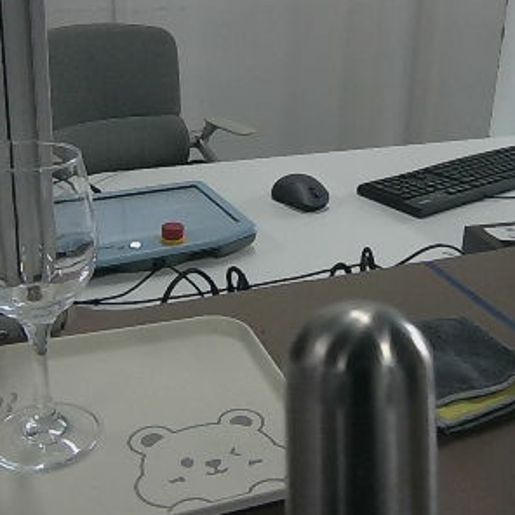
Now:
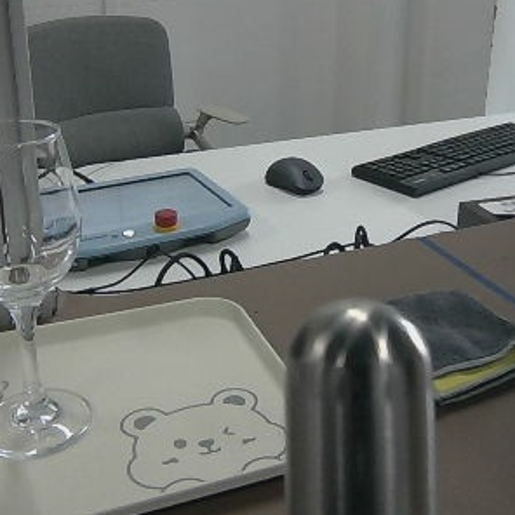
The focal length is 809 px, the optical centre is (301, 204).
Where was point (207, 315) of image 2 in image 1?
[215, 334]
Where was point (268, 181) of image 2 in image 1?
[274, 197]
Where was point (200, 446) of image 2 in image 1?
[207, 466]
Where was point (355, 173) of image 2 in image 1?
[361, 191]
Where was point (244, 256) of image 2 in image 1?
[250, 274]
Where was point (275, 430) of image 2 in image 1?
[281, 452]
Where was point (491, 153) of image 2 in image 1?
[496, 177]
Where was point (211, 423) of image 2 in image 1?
[218, 443]
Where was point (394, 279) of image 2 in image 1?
[400, 303]
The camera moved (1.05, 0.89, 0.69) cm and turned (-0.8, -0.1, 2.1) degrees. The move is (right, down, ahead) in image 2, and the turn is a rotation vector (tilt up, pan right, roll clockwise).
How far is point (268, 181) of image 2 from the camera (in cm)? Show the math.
Match in image 1: (274, 197)
Lens distortion: small
Without the rotation = (274, 197) rotated by (0.8, 0.1, -2.1) degrees = (275, 187)
Shift in x = 275 - 268 = 7 px, too small to triangulate
Depth ≈ 127.4 cm
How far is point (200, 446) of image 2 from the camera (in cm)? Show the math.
Match in image 1: (207, 466)
Lens distortion: small
Without the rotation = (207, 466) rotated by (0.8, 0.1, -2.1) degrees = (218, 457)
Shift in x = 218 - 200 = 18 px
Pixels from centre = 218 - 301 = -83 px
Depth = (focal length × move right - pixels from centre × move ahead) / shift = (809 × 1.05 - (-83) × 0.69) / 18 = (849.45 - (-57.27)) / 18 = 906.72 / 18 = 50.4 cm
